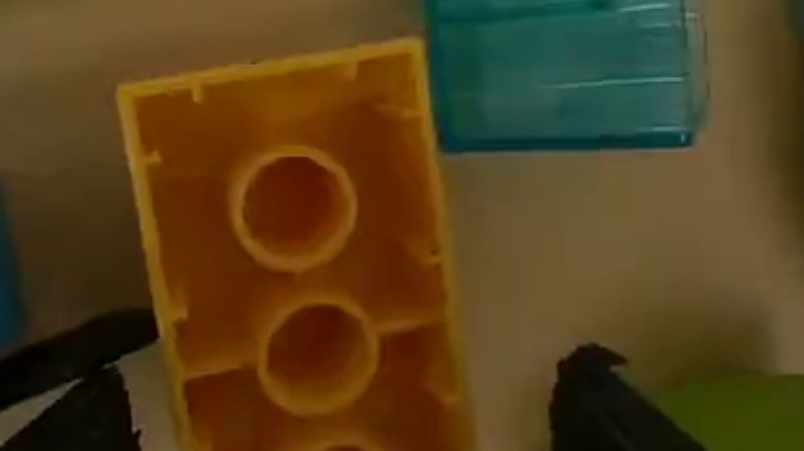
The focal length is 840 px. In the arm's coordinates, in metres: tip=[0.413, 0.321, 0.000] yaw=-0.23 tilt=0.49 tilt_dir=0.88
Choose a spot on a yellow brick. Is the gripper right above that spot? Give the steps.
Yellow brick: at (319, 325)
Spot straight below the gripper: (347, 411)
Error right in the image ≈ -0.004 m
Error up in the image ≈ 0.011 m
Image right, in the arm's axes = (cos(yaw), sin(yaw)) = (cos(-0.23), sin(-0.23)) = (0.974, -0.228)
Image up, in the arm's axes = (-sin(yaw), cos(yaw)) = (0.228, 0.974)
Move = error right × image right + error up × image up = -0.004 × (0.974, -0.228) + 0.011 × (0.228, 0.974) = (-0.001, 0.012) m
Target = tip + move = (0.413, 0.321) + (-0.001, 0.012) = (0.412, 0.333) m
Distance to move = √((-0.001)² + 0.012²) = 0.012 m
Lined up (within 0.02 m)? 0.012 < 0.02, so yes
